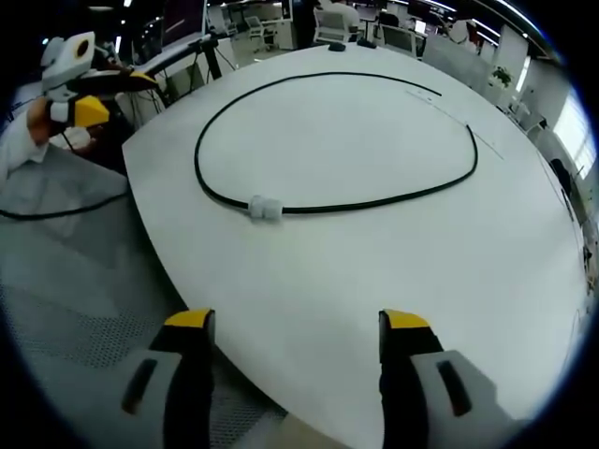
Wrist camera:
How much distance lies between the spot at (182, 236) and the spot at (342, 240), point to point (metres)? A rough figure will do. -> ~0.17 m
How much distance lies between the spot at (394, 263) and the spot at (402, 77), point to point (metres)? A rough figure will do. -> ~0.57 m
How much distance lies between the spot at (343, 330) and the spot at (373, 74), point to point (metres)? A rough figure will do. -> ~0.58 m
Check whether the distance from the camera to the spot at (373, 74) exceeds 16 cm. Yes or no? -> yes
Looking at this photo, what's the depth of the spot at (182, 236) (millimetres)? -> ~194 mm
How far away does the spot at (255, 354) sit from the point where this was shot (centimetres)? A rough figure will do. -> ~14 cm
